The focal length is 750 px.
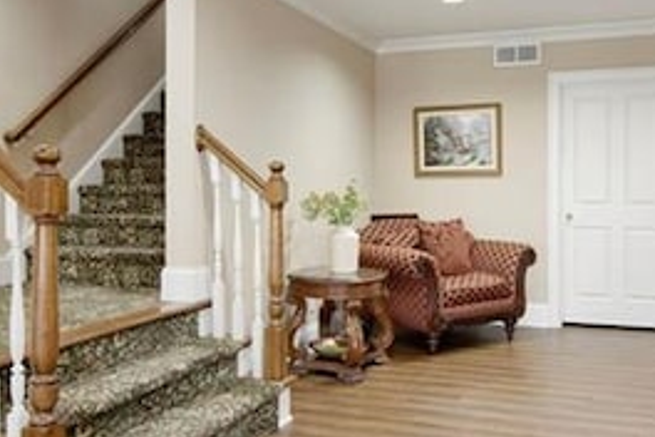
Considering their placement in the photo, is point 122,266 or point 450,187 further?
point 450,187

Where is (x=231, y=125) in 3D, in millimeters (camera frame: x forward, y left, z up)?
(3947, 506, 489)

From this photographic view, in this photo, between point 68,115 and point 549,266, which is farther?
point 549,266

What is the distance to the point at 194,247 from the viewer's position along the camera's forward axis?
3554 mm

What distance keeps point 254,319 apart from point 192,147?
2.94 ft

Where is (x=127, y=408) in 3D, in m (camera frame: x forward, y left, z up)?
(2.75, 0.74, -0.70)

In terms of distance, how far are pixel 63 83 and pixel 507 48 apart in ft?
11.5

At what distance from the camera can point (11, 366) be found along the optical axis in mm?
2269

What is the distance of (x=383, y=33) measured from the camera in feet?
20.1

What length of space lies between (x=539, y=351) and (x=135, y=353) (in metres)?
3.09

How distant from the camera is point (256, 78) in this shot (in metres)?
4.26

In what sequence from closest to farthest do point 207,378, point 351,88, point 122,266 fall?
point 207,378 < point 122,266 < point 351,88

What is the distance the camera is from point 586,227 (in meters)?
6.10

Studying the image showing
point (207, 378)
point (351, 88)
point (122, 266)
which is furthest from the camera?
point (351, 88)

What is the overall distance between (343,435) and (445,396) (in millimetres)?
852

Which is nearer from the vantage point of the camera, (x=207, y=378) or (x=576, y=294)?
(x=207, y=378)

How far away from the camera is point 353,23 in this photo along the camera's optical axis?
18.6 ft

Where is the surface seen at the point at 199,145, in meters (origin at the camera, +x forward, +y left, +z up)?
(3.55, 0.61, 0.35)

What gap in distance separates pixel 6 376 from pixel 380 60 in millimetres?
4814

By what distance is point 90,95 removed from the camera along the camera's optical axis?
4.96 meters

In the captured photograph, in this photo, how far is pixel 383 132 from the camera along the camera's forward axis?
6524mm

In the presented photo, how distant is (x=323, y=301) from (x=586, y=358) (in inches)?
69.6

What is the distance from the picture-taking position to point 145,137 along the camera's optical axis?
5.29 metres
